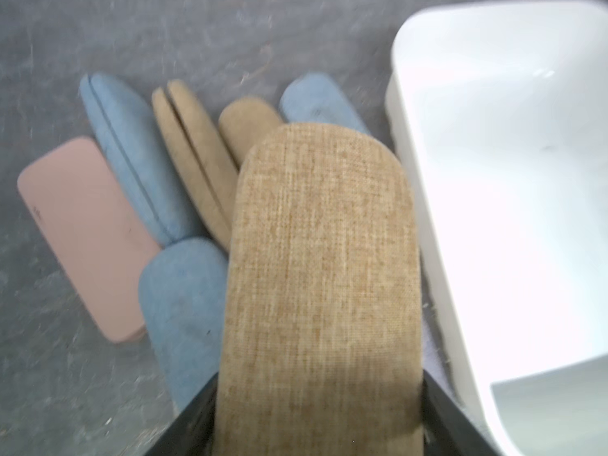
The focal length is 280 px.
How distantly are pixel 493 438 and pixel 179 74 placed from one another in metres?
0.399

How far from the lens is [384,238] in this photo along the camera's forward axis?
0.083 m

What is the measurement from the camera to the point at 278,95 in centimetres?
29.9

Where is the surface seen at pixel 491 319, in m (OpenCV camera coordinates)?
(0.179, 0.082, 0.253)

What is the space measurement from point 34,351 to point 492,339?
1.305 feet

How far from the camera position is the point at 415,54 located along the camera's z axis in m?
0.263

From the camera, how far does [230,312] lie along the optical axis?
0.248 ft

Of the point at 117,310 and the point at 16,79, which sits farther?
the point at 16,79

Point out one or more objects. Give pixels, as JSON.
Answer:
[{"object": "tan woven glasses case", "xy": [321, 295]}, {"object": "white storage box", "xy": [411, 146]}]

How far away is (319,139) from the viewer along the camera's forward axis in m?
0.084

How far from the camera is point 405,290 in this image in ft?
0.268

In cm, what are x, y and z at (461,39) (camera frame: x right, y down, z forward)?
(15.6, -17.4, 26.1)

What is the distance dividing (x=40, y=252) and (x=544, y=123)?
0.528 meters

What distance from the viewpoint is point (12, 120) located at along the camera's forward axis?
28.1 cm

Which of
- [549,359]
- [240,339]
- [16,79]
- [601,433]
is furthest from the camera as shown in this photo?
[16,79]

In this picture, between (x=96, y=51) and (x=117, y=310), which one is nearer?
(x=117, y=310)

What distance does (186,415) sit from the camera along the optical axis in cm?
7.3

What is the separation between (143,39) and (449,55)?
32.7cm
